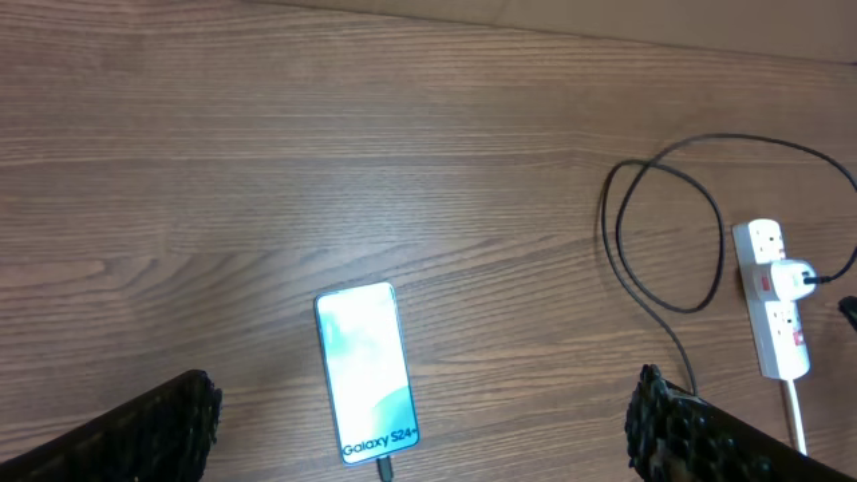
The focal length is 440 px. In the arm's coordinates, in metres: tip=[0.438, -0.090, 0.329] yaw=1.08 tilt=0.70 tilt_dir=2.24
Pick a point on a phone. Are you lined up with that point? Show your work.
Phone: pixel (355, 312)
Where the gripper would land if it went straight down: (315, 334)
Offset right in the image ≈ 0.036 m
Offset up in the image ≈ 0.020 m
Image right, in the arm's axes = (cos(yaw), sin(yaw)) = (cos(1.08), sin(1.08)) = (0.471, 0.882)
Image up, in the arm's axes = (-sin(yaw), cos(yaw)) = (-0.882, 0.471)
Move = offset right × image right + offset up × image up = 0.036 × (0.471, 0.882) + 0.020 × (-0.882, 0.471) = (-0.001, 0.041) m
Target = tip + move = (0.438, -0.090) + (-0.001, 0.041) = (0.437, -0.049) m
Distance to move = √((-0.001)² + 0.041²) = 0.041 m
Lined up (within 0.02 m)? 0.041 ≥ 0.02, so no
